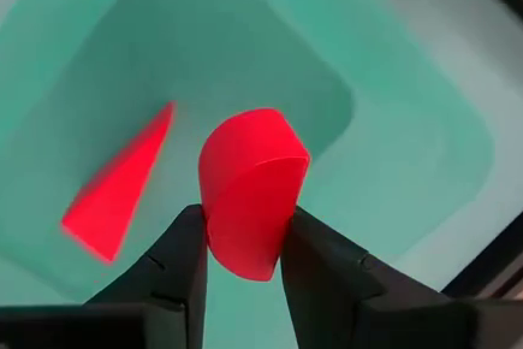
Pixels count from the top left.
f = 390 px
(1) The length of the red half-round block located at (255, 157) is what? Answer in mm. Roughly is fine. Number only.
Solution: 41
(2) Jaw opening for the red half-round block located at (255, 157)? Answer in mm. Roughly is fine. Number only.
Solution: 24
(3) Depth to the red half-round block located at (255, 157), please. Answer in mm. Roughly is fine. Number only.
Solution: 87
